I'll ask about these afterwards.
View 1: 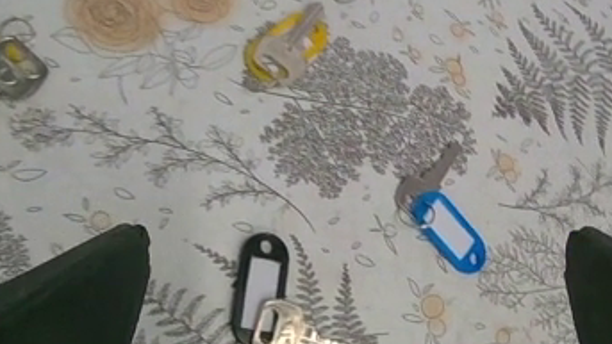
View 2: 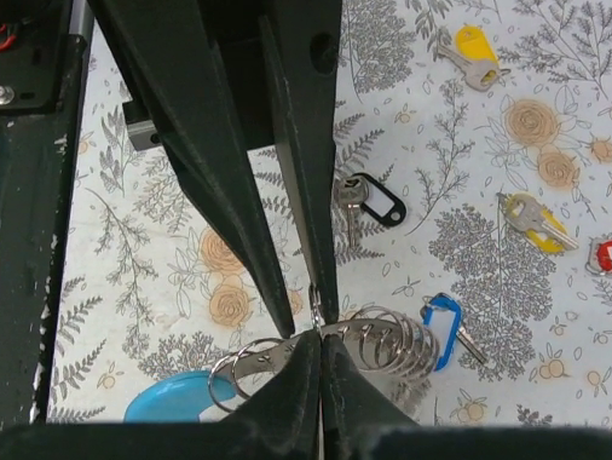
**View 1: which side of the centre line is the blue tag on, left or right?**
Right

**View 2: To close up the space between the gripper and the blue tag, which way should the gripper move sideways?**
Right

